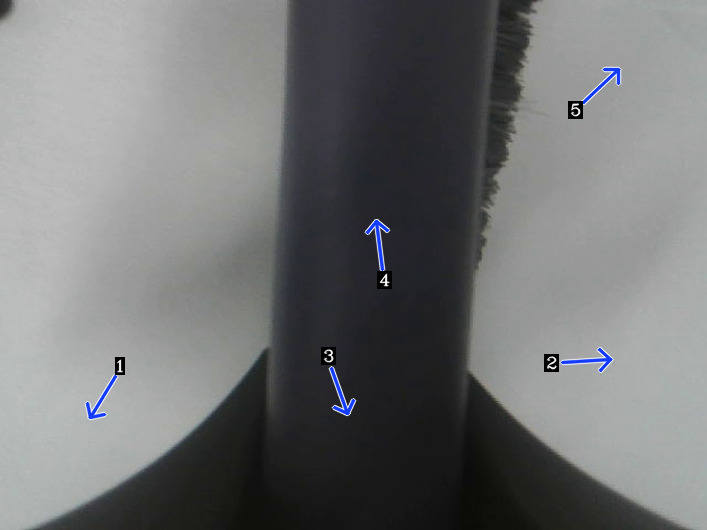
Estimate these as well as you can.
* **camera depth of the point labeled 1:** 6.2 inches.
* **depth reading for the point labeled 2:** 7.6 inches.
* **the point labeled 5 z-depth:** 6.3 inches.
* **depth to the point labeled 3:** 3.2 inches.
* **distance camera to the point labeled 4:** 3.2 inches.
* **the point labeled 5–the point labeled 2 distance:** 3.8 inches.
